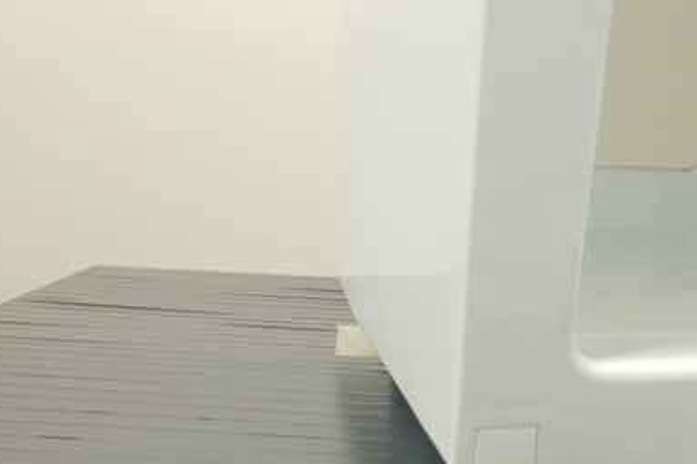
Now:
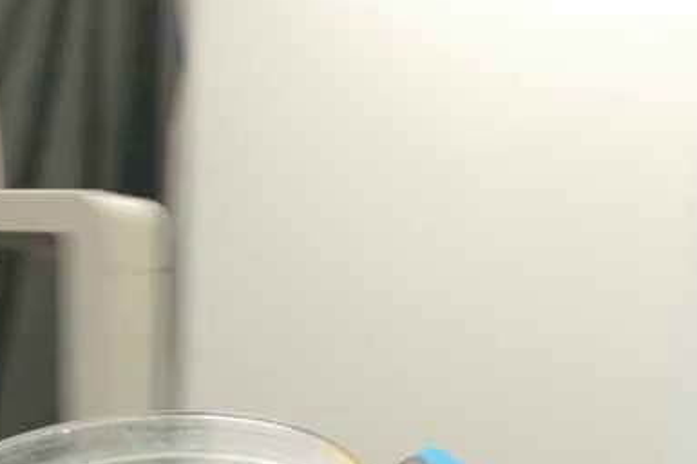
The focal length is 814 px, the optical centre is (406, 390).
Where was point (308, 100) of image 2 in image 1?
out of view
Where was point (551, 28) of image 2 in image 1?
out of view
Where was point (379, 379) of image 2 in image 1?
[46, 160]
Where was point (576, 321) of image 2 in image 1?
[265, 81]
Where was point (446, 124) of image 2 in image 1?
out of view
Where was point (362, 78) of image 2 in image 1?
out of view
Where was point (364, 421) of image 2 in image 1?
[37, 212]
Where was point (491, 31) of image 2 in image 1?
out of view
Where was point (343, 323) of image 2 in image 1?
out of view
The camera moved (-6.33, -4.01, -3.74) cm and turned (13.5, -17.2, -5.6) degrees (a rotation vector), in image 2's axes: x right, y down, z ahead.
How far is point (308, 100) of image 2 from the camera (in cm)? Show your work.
In image 1: out of view, so can't triangulate
Depth ≈ 120.5 cm
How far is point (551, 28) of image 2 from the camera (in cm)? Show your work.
In image 1: out of view, so can't triangulate
Depth ≈ 108.8 cm
